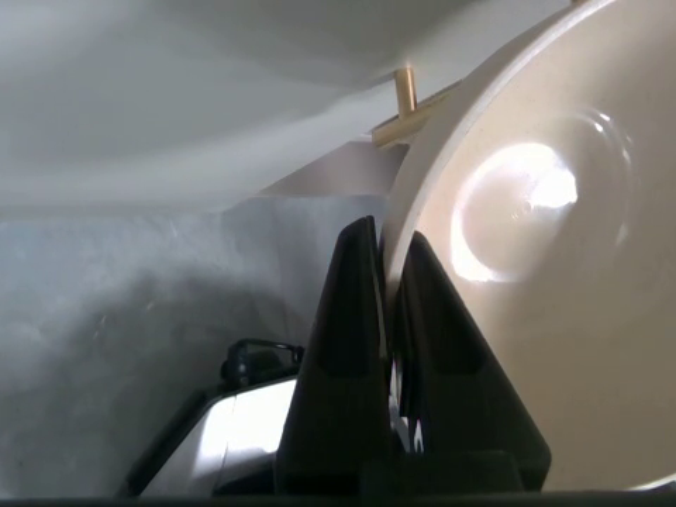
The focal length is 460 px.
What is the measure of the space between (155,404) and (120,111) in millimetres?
628

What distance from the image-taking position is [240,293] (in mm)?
771

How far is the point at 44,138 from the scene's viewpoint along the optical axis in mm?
198

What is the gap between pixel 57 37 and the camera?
0.379 ft

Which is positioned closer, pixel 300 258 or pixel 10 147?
pixel 10 147

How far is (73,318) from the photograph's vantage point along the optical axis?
25.60 inches

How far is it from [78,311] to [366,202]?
524mm

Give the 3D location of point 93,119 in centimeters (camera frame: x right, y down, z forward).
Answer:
(-9.6, -5.3, 18.1)

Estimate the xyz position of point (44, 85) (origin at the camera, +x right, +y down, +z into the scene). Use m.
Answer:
(-0.091, -0.052, 0.143)

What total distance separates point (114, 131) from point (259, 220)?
59.1 cm

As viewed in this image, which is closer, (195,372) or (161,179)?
(161,179)

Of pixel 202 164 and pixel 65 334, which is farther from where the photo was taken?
pixel 65 334

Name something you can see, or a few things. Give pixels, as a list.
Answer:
- brass handle (402, 109)

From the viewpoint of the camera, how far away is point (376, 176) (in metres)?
0.766

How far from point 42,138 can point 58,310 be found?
0.531 metres

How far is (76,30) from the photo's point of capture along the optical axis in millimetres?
114

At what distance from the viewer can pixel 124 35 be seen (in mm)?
119

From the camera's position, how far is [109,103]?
166mm
